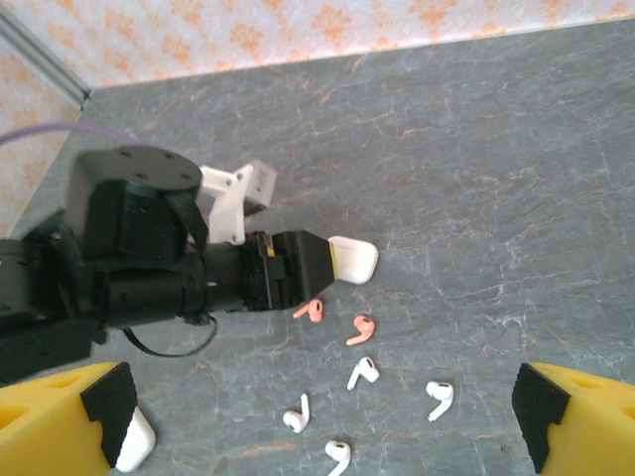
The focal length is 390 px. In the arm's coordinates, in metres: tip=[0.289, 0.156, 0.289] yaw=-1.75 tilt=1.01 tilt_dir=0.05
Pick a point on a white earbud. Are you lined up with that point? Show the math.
White earbud: pixel (438, 391)
Spot straight below the gripper: (432, 430)
Offset right in the image ≈ 0.010 m
Offset up in the image ≈ 0.030 m
Image right, in the arm's axes = (cos(yaw), sin(yaw)) = (cos(-1.75), sin(-1.75)) = (-0.178, -0.984)
Image up, in the arm's axes = (-sin(yaw), cos(yaw)) = (0.984, -0.178)
Move = offset right × image right + offset up × image up = 0.010 × (-0.178, -0.984) + 0.030 × (0.984, -0.178) = (0.028, -0.015) m
Target = tip + move = (0.289, 0.156) + (0.028, -0.015) = (0.317, 0.141) m
Distance to move = √(0.028² + (-0.015)²) = 0.032 m
Lined up (within 0.02 m)? 0.032 ≥ 0.02, so no
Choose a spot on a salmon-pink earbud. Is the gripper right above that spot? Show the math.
Salmon-pink earbud: pixel (362, 322)
Spot straight below the gripper: (432, 430)
Offset right in the image ≈ -0.050 m
Offset up in the image ≈ 0.093 m
Image right, in the arm's axes = (cos(yaw), sin(yaw)) = (cos(-1.75), sin(-1.75)) = (-0.178, -0.984)
Image up, in the arm's axes = (-sin(yaw), cos(yaw)) = (0.984, -0.178)
Move = offset right × image right + offset up × image up = -0.050 × (-0.178, -0.984) + 0.093 × (0.984, -0.178) = (0.100, 0.033) m
Target = tip + move = (0.289, 0.156) + (0.100, 0.033) = (0.389, 0.189) m
Distance to move = √(0.100² + 0.033²) = 0.105 m
Lined up (within 0.02 m)? 0.105 ≥ 0.02, so no
